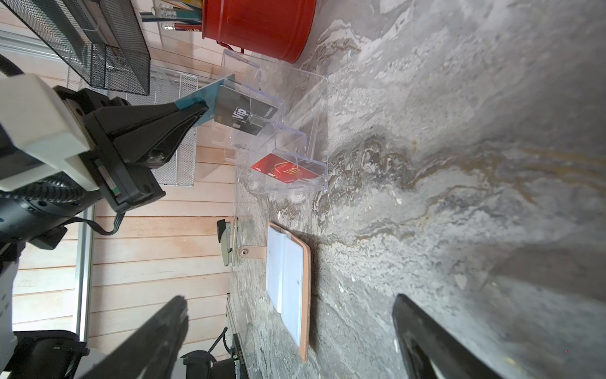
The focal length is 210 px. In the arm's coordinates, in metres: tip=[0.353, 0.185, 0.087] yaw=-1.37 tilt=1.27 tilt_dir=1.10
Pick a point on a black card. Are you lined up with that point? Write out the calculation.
Black card: pixel (245, 114)
Spot straight below the gripper: (405, 287)
Gap right in the image ≈ -0.112 m
Gap up in the image ≈ 0.140 m
Image right, in the arm's axes = (cos(yaw), sin(yaw)) = (cos(-1.37), sin(-1.37)) = (0.199, -0.980)
Image up, in the arm's axes = (-sin(yaw), cos(yaw)) = (0.980, 0.199)
Move = gap right × image right + gap up × image up = -0.112 × (0.199, -0.980) + 0.140 × (0.980, 0.199) = (0.115, 0.138) m
New position = tip + move = (0.353, 0.185) + (0.115, 0.138) = (0.468, 0.323) m
Distance to move = √(0.115² + 0.138²) = 0.180 m
Lined up (within 0.02 m)? 0.180 ≥ 0.02, so no
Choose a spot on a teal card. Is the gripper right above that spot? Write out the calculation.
Teal card: pixel (210, 95)
Spot straight below the gripper: (405, 287)
Gap right in the image ≈ -0.092 m
Gap up in the image ≈ 0.140 m
Image right, in the arm's axes = (cos(yaw), sin(yaw)) = (cos(-1.37), sin(-1.37)) = (0.199, -0.980)
Image up, in the arm's axes = (-sin(yaw), cos(yaw)) = (0.980, 0.199)
Move = gap right × image right + gap up × image up = -0.092 × (0.199, -0.980) + 0.140 × (0.980, 0.199) = (0.119, 0.118) m
New position = tip + move = (0.353, 0.185) + (0.119, 0.118) = (0.472, 0.303) m
Distance to move = √(0.119² + 0.118²) = 0.168 m
Lined up (within 0.02 m)? 0.168 ≥ 0.02, so no
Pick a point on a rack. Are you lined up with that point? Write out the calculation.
Rack: pixel (319, 108)
Spot straight below the gripper: (405, 287)
Gap right in the image ≈ -0.081 m
Gap up in the image ≈ 0.145 m
Image right, in the arm's axes = (cos(yaw), sin(yaw)) = (cos(-1.37), sin(-1.37)) = (0.199, -0.980)
Image up, in the arm's axes = (-sin(yaw), cos(yaw)) = (0.980, 0.199)
Move = gap right × image right + gap up × image up = -0.081 × (0.199, -0.980) + 0.145 × (0.980, 0.199) = (0.126, 0.108) m
New position = tip + move = (0.353, 0.185) + (0.126, 0.108) = (0.479, 0.293) m
Distance to move = √(0.126² + 0.108²) = 0.166 m
Lined up (within 0.02 m)? 0.166 ≥ 0.02, so no
